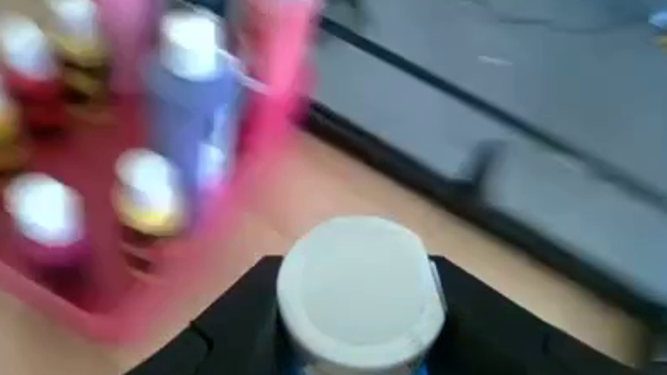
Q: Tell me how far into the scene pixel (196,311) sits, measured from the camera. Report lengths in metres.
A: 0.36 metres
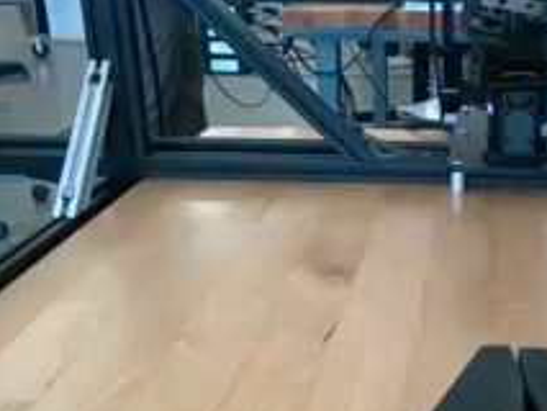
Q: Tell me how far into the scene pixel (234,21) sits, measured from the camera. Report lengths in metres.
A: 0.75 metres
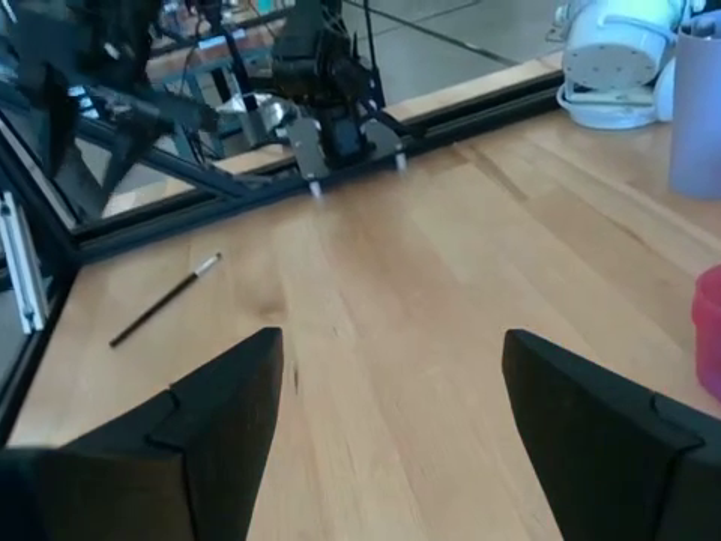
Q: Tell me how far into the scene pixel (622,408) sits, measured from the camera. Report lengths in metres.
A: 0.07 metres
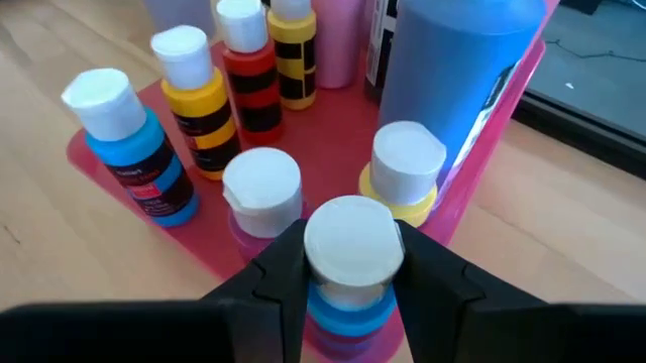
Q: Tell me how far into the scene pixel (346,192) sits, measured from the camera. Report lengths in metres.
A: 0.23 metres
